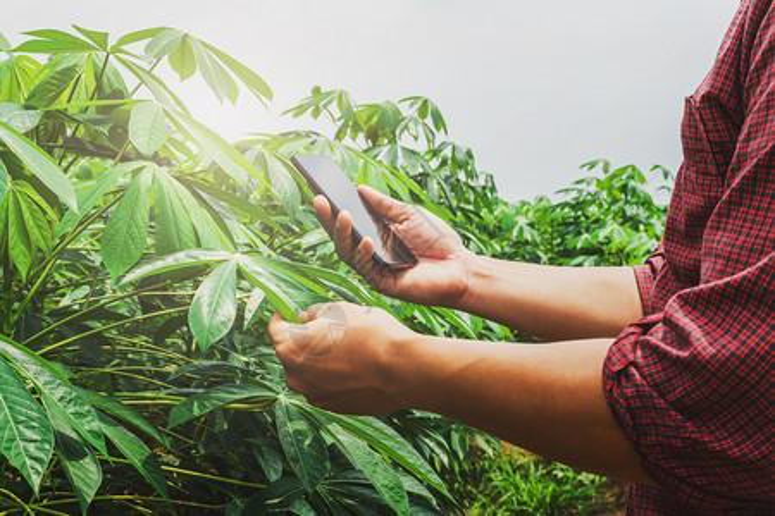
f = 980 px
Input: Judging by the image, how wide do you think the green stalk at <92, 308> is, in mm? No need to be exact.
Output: 4 millimeters
